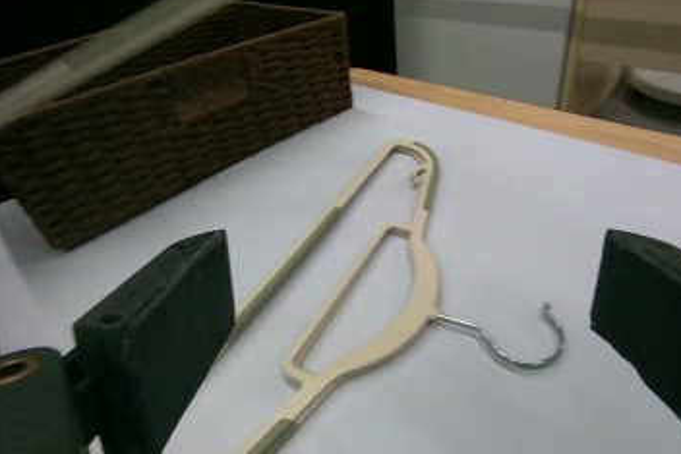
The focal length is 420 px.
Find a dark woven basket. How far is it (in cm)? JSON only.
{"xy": [242, 82], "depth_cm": 44.2}
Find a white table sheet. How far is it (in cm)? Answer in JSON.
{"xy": [538, 188], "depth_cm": 38.0}
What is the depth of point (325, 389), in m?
0.247
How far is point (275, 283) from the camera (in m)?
0.317
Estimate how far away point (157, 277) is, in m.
0.073
